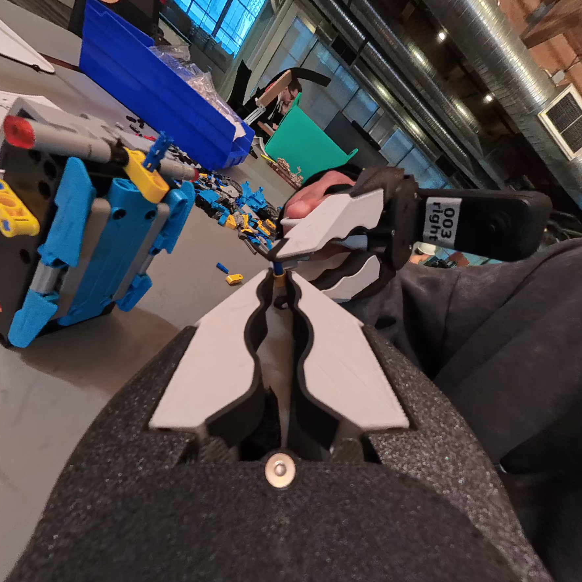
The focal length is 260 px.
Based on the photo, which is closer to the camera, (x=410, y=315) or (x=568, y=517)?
(x=568, y=517)

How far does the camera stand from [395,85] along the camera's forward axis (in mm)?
5029

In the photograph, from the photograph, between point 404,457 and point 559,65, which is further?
point 559,65

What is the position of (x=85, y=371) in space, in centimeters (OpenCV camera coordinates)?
(-11.5, 4.5, 14.3)

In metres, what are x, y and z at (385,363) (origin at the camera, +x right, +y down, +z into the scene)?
(0.028, 0.022, 0.080)

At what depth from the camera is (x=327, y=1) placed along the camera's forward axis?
4.581 m

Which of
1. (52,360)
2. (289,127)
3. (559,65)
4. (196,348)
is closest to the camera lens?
(196,348)

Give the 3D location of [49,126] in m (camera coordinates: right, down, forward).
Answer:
(-0.074, -0.050, 0.080)

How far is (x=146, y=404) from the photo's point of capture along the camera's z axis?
0.216 ft

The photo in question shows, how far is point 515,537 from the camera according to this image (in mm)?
46

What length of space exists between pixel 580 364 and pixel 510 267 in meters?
0.154

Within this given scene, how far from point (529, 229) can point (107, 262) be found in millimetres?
242

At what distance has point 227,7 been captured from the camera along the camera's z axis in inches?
201.40

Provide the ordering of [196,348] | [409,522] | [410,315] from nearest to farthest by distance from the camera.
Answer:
[409,522], [196,348], [410,315]

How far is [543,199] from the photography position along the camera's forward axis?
0.167 m

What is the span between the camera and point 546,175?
4.277 meters

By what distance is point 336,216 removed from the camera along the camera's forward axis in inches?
6.18

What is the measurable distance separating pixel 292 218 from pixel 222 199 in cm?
29.3

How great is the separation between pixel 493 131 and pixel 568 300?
581.4cm

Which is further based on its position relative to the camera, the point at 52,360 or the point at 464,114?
the point at 464,114

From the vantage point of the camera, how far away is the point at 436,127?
16.768ft

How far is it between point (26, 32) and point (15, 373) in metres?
0.617

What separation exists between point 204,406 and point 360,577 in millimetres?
45
